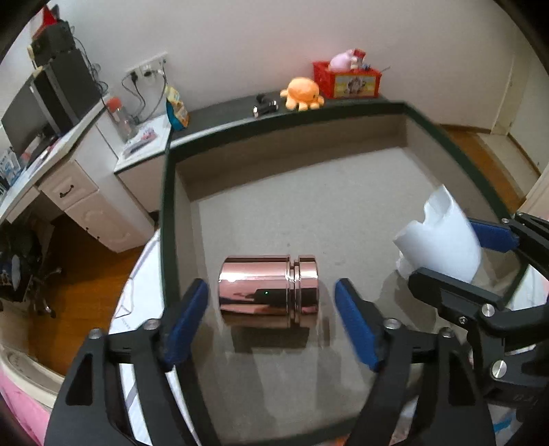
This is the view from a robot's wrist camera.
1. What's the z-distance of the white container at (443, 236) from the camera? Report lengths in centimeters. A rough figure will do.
About 7 centimeters.
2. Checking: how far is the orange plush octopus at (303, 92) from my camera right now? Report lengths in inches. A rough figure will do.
About 30 inches.
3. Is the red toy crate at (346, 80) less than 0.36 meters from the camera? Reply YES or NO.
NO.
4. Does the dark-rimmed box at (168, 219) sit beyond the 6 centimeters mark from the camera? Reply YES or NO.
YES.
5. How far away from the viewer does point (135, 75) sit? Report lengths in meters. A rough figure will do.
About 0.70 meters.
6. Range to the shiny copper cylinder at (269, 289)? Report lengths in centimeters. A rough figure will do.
About 10 centimeters.
